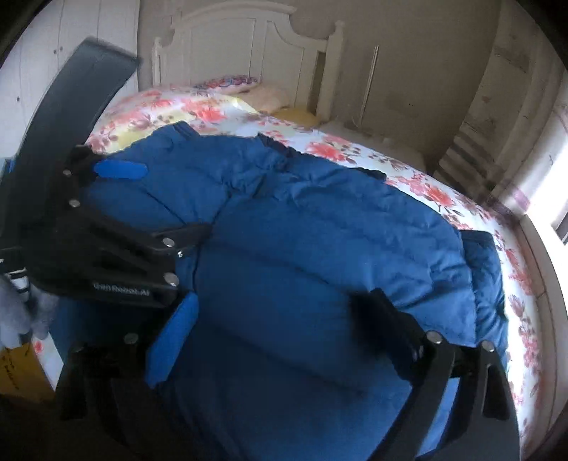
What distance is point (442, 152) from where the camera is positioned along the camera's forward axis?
0.88 m

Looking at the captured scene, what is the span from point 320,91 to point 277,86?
24.7 cm

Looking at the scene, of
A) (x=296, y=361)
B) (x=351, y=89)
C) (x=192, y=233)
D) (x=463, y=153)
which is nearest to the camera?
(x=296, y=361)

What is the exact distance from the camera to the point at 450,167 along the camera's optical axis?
26.42 inches

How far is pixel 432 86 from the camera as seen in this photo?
2.322 feet

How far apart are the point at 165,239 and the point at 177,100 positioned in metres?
0.54

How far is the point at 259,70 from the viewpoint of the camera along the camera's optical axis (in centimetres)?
101.8

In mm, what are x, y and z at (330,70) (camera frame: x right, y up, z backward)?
(233, 802, -873)

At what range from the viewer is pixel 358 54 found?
30.54 inches

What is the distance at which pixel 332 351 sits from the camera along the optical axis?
10.5 centimetres

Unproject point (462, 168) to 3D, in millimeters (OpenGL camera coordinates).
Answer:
(694, 244, -622)

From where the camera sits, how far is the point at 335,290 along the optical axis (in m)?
0.13

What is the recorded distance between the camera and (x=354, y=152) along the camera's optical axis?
422 millimetres

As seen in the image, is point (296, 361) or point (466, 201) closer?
point (296, 361)

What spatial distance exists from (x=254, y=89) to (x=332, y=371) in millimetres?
1172

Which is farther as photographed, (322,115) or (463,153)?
(322,115)

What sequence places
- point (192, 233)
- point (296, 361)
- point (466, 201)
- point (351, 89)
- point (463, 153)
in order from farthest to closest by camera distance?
1. point (351, 89)
2. point (463, 153)
3. point (466, 201)
4. point (192, 233)
5. point (296, 361)

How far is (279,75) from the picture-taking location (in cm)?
99.8

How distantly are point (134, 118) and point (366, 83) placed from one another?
3.328 ft

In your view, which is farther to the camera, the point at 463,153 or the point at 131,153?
the point at 463,153

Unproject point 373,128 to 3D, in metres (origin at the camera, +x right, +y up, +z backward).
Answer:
(0.469, 0.535, -0.998)

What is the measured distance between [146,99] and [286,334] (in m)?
0.68
